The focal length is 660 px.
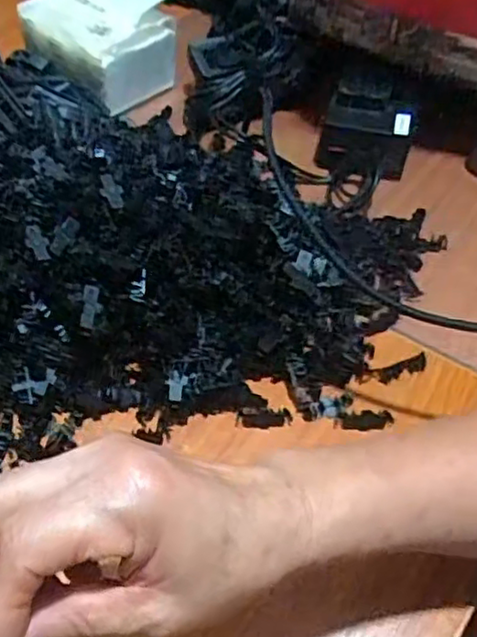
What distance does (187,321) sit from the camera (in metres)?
0.425

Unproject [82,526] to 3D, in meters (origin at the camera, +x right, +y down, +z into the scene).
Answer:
(-0.051, 0.068, 0.208)

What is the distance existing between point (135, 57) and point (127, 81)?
0.022 m

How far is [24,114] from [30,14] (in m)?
0.167

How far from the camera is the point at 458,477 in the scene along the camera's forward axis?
0.950 feet

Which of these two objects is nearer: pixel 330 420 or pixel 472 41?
pixel 330 420

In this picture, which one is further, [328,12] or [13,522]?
[328,12]

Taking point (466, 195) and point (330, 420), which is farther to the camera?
point (466, 195)

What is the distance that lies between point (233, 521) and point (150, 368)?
0.198 metres

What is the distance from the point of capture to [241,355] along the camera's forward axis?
0.435m

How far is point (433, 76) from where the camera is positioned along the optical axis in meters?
0.563

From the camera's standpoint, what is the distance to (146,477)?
8.63 inches

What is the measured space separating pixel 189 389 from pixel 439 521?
0.184 meters

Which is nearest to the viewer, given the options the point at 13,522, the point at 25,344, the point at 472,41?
the point at 13,522

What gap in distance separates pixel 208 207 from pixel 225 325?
0.076m

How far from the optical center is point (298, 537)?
0.833 feet

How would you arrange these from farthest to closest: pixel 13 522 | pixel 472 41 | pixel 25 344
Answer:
pixel 472 41 → pixel 25 344 → pixel 13 522

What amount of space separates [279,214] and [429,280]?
0.126 metres

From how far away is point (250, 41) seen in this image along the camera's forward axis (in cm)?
59.9

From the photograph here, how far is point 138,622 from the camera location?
0.228m

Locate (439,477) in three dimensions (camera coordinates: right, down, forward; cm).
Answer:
(8.3, 6.7, 28.6)

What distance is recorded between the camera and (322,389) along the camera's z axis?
1.442 feet

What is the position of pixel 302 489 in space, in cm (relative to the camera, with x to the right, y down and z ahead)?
(2.5, 6.9, 26.6)
